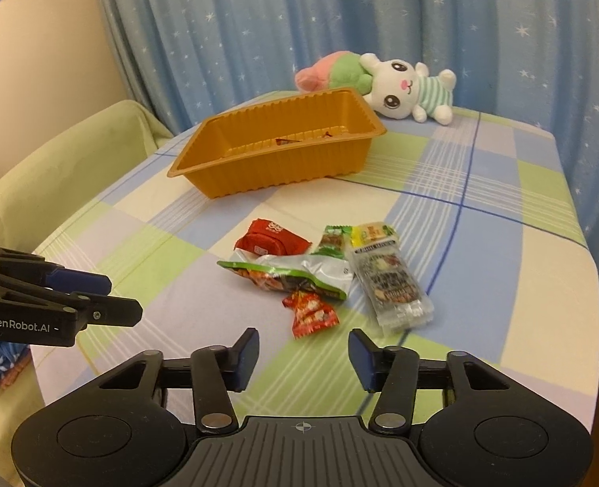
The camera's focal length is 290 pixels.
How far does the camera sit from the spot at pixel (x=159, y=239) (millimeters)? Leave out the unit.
353
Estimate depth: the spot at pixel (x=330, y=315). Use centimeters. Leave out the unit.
20.9
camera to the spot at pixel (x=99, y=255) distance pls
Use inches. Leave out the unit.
14.1
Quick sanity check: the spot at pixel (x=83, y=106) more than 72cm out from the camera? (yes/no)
yes
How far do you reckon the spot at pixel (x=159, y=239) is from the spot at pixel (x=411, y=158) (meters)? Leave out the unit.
0.357
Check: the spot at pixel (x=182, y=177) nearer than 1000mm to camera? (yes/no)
yes
